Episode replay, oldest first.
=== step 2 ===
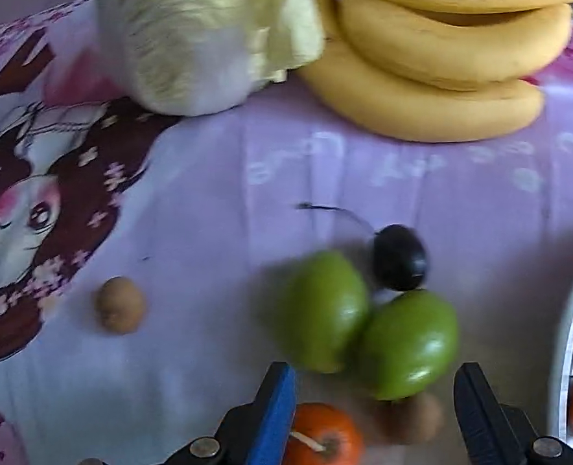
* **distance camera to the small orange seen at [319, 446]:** 13 centimetres
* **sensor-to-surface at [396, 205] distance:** 20 centimetres
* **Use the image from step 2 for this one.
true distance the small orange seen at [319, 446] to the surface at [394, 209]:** 12 centimetres
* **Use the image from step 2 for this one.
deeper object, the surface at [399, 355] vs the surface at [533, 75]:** The surface at [533, 75]
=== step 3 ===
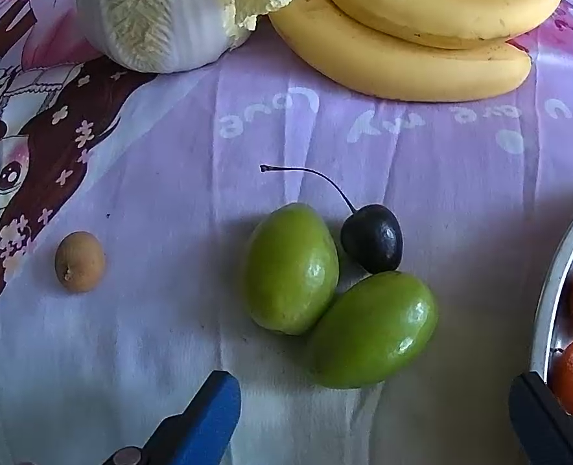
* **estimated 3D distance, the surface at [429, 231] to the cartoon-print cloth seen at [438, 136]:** 6 centimetres
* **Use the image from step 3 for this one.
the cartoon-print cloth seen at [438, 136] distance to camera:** 20 centimetres
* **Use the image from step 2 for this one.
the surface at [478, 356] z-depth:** 16 centimetres
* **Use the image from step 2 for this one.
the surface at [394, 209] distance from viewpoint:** 20 centimetres
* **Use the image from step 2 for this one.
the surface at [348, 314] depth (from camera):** 15 centimetres
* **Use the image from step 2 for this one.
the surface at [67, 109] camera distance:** 26 centimetres
